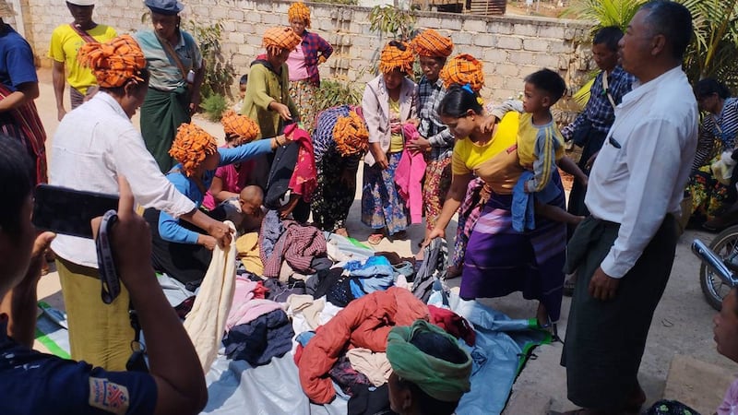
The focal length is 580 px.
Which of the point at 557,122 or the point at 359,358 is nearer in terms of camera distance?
the point at 359,358

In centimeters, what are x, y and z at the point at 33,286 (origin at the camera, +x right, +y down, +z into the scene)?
(-87, 21, 150)

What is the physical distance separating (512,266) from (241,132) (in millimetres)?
2309

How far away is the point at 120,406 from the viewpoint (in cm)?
108

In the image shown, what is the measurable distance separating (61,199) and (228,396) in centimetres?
188

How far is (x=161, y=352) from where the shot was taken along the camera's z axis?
3.83 feet

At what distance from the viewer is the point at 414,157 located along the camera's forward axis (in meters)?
5.05

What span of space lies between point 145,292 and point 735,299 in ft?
6.16

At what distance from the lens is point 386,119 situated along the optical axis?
197 inches

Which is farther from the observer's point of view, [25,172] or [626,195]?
[626,195]

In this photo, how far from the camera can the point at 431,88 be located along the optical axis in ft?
16.5

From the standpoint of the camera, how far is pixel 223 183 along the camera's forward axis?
15.2ft

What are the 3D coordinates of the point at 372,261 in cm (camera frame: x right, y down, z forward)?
(3, 42, 451)

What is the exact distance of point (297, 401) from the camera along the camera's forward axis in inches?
128

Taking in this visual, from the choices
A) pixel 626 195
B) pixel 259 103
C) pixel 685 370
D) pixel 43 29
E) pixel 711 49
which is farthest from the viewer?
pixel 43 29

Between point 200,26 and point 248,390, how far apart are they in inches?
347

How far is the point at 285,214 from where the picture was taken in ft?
15.7

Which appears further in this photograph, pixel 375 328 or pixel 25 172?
pixel 375 328

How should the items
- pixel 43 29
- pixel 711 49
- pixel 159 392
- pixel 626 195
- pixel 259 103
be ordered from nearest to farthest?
1. pixel 159 392
2. pixel 626 195
3. pixel 259 103
4. pixel 711 49
5. pixel 43 29

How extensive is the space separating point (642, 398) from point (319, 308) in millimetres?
2065

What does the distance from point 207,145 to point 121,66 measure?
4.26ft

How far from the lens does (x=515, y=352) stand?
373cm

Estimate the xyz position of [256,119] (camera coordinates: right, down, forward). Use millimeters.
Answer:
(-963, -757, 4957)
